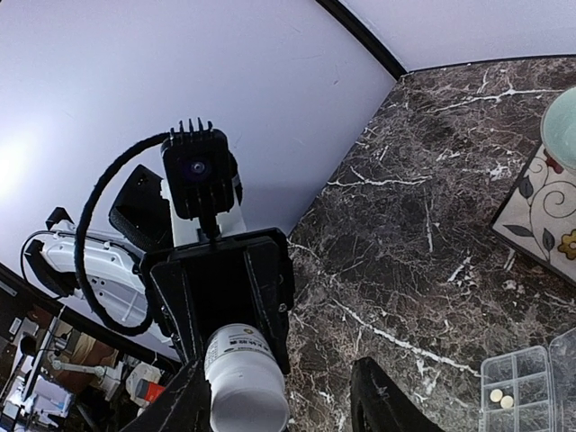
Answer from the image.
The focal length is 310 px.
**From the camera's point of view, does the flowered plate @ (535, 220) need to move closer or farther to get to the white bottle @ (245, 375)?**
Closer.

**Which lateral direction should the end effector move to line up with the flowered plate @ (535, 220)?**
Right.

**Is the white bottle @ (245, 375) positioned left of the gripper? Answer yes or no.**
Yes.

